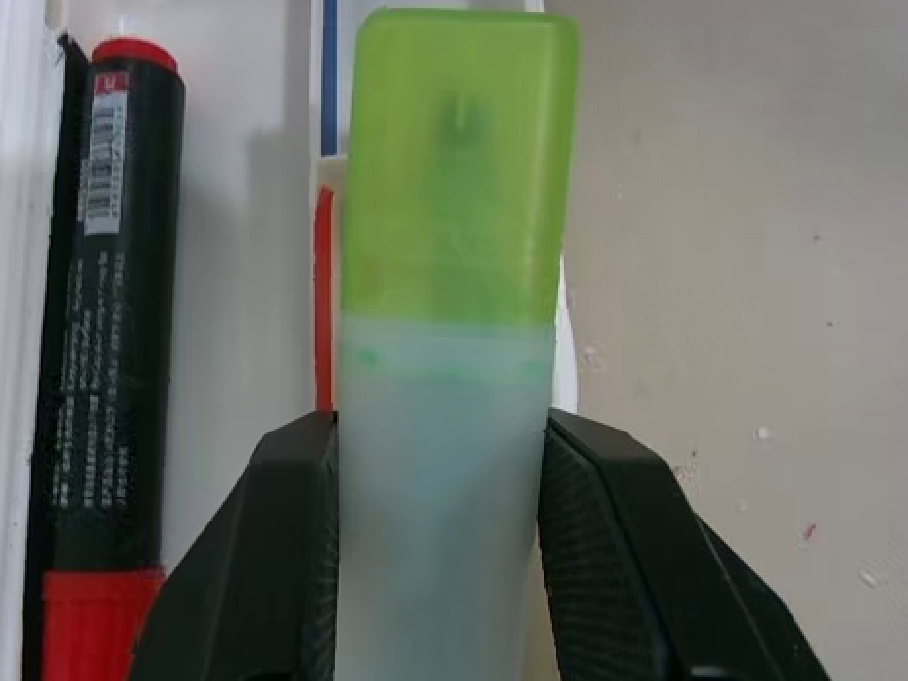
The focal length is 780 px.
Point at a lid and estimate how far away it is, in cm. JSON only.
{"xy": [462, 96], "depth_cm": 9.2}
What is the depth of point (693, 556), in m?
0.068
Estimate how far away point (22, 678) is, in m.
0.123
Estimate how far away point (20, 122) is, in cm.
14.8
